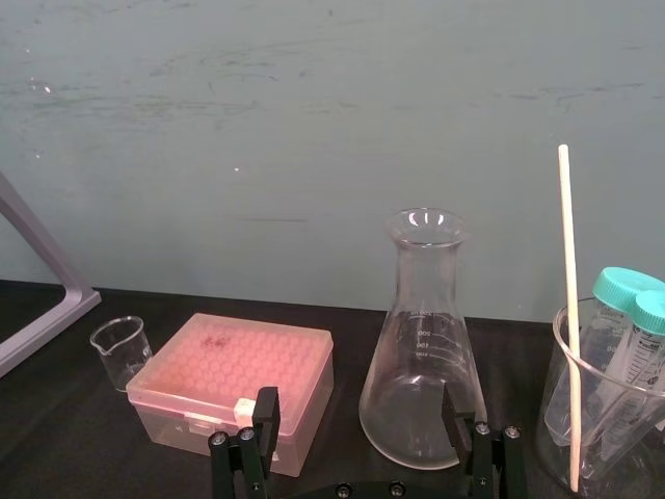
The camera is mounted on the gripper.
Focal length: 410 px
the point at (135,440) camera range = 28.8cm
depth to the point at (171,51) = 58.7cm
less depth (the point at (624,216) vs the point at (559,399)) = the point at (559,399)
